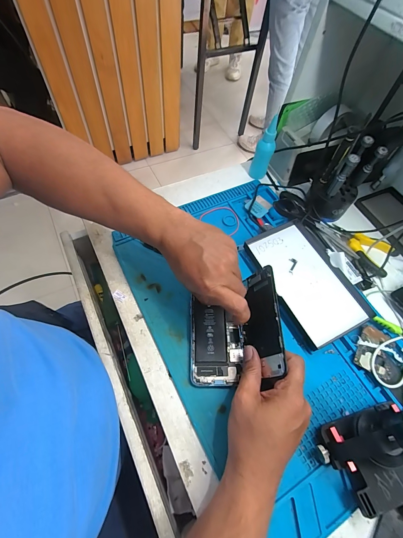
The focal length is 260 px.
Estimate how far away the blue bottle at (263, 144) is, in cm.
49.8
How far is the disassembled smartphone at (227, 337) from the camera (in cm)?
35.0
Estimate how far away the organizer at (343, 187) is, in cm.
44.9
